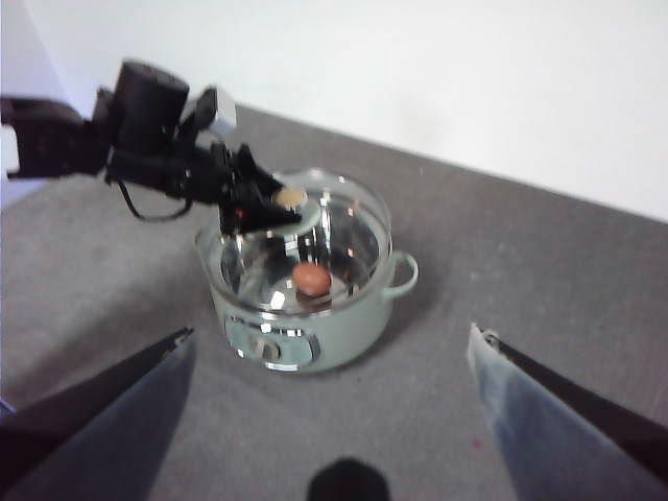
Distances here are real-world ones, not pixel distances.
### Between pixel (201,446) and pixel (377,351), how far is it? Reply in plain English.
The segment joining pixel (377,351) and pixel (201,446) has a length of 24.6 centimetres.

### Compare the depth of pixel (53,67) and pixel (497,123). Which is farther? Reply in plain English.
Comparing pixel (497,123) and pixel (53,67), the more distant object is pixel (53,67).

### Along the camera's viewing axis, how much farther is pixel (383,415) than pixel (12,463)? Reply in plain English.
The camera's distance to pixel (383,415) is greater than its distance to pixel (12,463) by 51.2 centimetres.

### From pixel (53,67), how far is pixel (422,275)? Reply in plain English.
Going straight from pixel (53,67) to pixel (422,275) covers 118.1 centimetres.

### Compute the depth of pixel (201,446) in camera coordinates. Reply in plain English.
The depth at pixel (201,446) is 55.5 centimetres.

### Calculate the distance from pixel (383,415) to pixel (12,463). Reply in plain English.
Taking depth into account, pixel (383,415) and pixel (12,463) are 54.9 centimetres apart.

